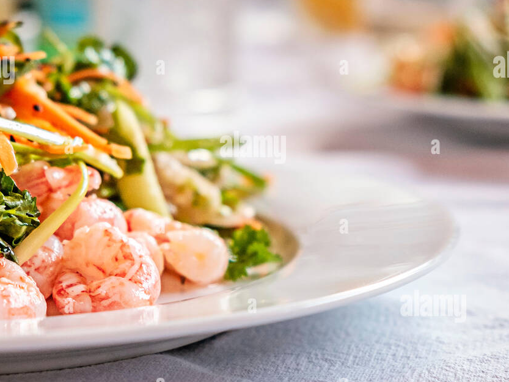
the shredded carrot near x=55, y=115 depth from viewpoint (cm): 45.7
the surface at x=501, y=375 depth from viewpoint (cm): 40.5
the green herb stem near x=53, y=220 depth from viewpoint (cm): 41.7
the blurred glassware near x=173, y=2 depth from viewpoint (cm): 84.7
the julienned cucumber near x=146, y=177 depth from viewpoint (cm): 47.9
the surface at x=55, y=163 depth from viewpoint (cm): 44.4
